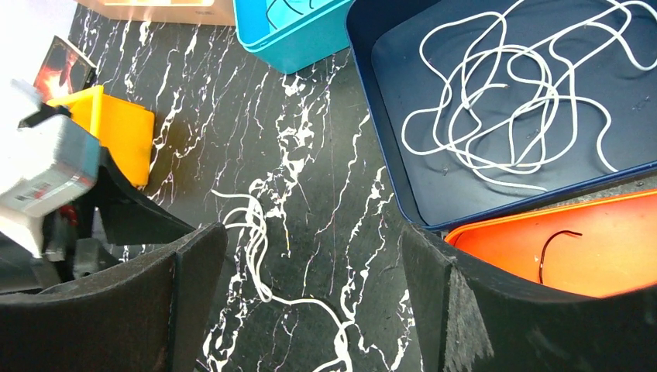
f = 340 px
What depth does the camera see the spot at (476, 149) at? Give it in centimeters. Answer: 25.0cm
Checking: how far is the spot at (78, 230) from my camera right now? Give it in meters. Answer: 0.218m
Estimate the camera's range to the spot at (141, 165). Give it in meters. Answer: 0.445m
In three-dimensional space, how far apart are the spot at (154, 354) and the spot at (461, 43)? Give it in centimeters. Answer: 28.2cm
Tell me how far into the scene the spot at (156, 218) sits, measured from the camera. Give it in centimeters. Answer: 28.7cm
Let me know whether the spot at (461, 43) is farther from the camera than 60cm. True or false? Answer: False
